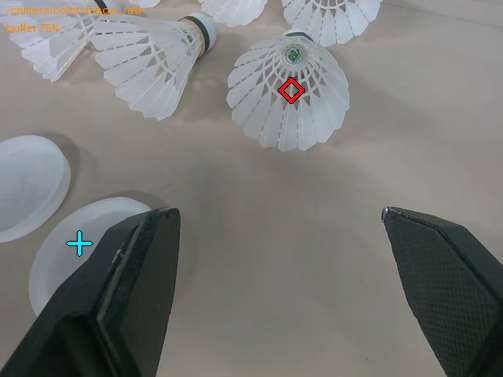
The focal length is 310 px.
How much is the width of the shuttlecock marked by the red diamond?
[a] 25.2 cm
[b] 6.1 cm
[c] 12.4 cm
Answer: b
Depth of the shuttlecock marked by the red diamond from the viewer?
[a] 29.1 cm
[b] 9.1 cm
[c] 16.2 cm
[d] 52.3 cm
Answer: c
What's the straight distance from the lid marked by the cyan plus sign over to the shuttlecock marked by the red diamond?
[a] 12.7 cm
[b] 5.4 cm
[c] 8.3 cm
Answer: a
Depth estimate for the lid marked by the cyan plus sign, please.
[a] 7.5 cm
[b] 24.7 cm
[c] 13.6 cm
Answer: c
